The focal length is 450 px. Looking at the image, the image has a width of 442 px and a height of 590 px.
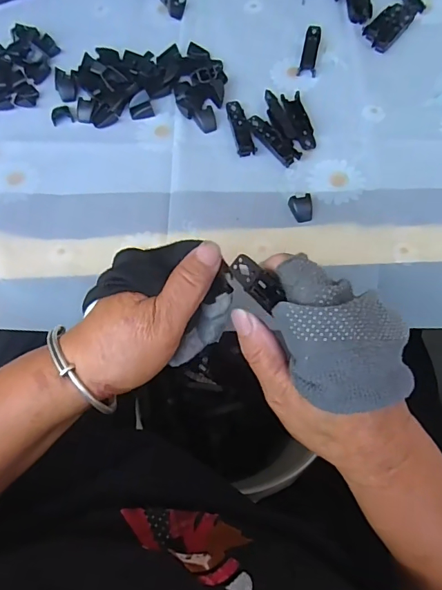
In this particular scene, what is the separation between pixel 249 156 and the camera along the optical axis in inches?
16.21

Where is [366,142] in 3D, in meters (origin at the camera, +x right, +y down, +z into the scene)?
(0.135, -0.141, 0.415)

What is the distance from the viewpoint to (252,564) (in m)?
0.24

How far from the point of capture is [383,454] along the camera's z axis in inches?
9.53

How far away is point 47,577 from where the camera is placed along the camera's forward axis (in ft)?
0.71

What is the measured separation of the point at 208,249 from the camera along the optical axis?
0.26 m

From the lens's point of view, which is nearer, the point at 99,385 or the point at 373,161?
the point at 99,385

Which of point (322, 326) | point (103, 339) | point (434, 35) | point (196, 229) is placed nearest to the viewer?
point (322, 326)

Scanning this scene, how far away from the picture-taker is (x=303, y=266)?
0.24 m

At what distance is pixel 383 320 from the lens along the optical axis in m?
0.24

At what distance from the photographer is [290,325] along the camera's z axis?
0.23 metres

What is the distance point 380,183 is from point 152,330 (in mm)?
266

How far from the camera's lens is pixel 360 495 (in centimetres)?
25.5

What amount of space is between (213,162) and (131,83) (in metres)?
0.12

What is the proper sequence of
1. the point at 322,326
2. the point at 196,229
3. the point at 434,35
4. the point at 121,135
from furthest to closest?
the point at 434,35 → the point at 121,135 → the point at 196,229 → the point at 322,326

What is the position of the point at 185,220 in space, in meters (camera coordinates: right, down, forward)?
(-0.031, -0.064, 0.387)

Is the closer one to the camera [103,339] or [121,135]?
[103,339]

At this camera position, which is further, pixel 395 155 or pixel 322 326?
pixel 395 155

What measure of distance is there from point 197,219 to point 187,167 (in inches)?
2.24

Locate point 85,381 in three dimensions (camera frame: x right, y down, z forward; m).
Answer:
(-0.074, 0.048, 0.246)

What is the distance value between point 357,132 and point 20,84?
1.089 ft

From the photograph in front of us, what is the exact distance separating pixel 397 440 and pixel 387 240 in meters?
0.19

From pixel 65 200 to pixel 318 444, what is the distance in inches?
11.66
